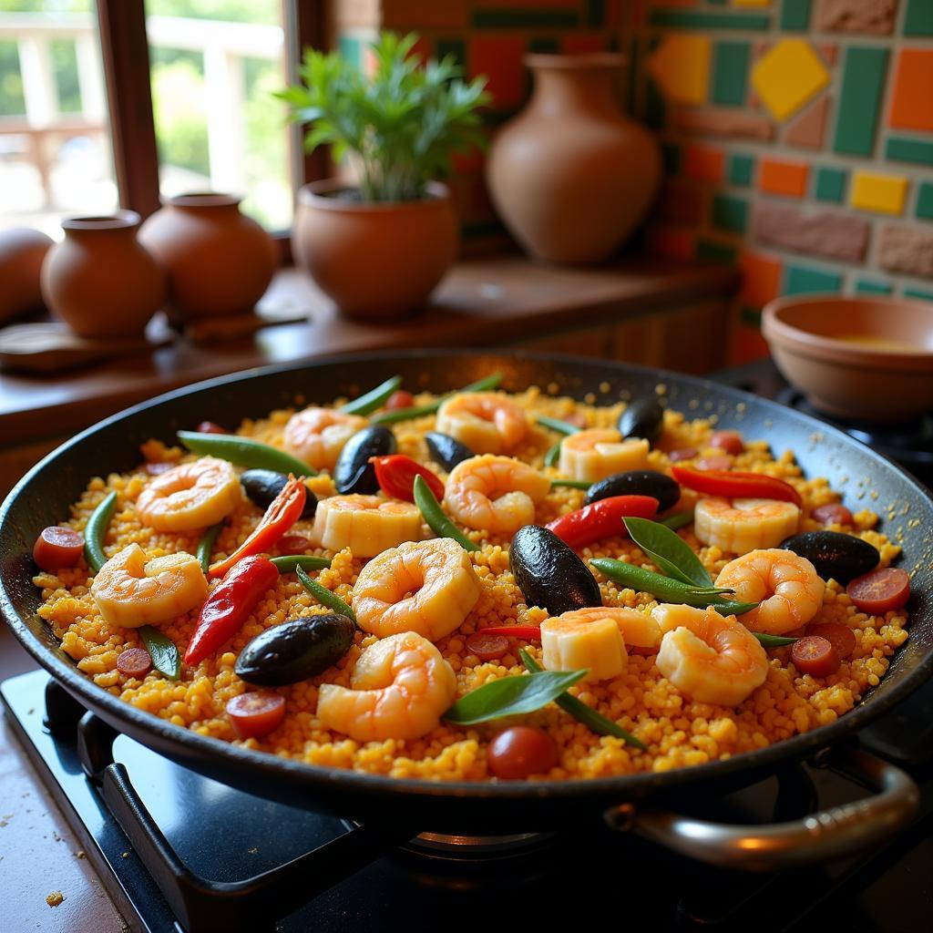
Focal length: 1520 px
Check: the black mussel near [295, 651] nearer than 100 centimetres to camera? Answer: yes
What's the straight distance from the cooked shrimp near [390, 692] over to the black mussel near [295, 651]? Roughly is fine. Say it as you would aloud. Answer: five centimetres
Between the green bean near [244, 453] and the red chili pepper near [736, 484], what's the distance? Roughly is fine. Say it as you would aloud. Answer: twenty-eight centimetres
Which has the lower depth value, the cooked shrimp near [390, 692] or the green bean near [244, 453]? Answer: the cooked shrimp
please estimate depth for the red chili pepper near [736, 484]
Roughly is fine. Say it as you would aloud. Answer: eighty-six centimetres
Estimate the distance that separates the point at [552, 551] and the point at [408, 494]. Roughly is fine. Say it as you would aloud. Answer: twelve centimetres
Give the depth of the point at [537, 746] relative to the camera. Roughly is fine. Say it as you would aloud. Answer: sixty-seven centimetres
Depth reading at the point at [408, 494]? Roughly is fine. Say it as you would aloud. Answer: eighty-four centimetres
